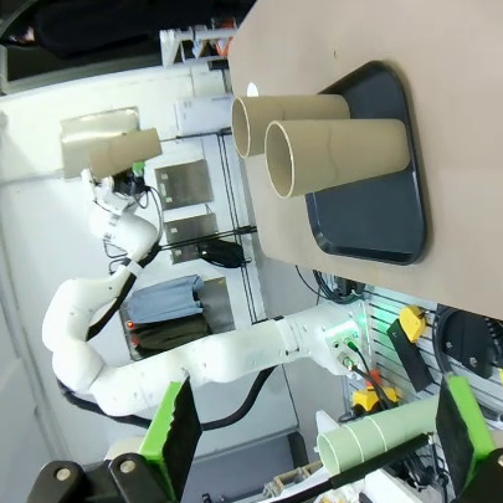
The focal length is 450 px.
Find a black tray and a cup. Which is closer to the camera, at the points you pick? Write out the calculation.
Black tray: at (370, 220), depth: about 64.8 cm
Cup: at (314, 155), depth: about 45.7 cm
Compare the depths: 45.7 < 64.8
Answer: cup
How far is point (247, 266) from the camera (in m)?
4.552
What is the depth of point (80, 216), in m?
3.919
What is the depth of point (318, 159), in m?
0.461
